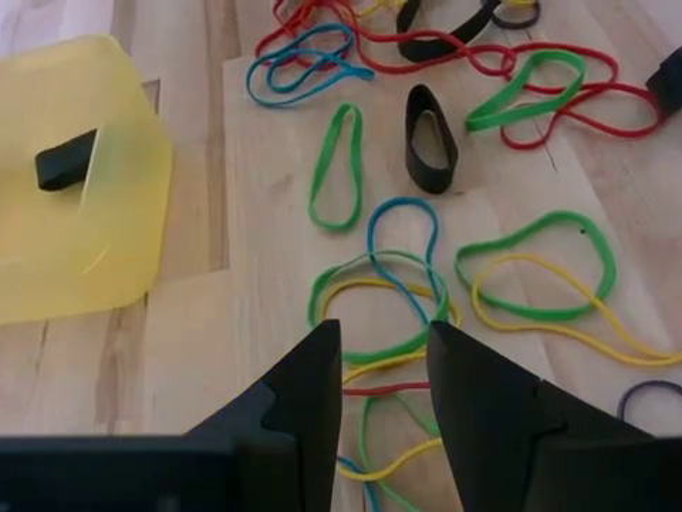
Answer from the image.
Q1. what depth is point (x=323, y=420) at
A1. approx. 73 mm

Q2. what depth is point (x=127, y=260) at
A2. approx. 209 mm

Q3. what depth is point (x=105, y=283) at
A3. approx. 199 mm

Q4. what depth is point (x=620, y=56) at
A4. approx. 242 mm

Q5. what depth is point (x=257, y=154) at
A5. approx. 258 mm

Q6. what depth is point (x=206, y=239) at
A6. approx. 238 mm

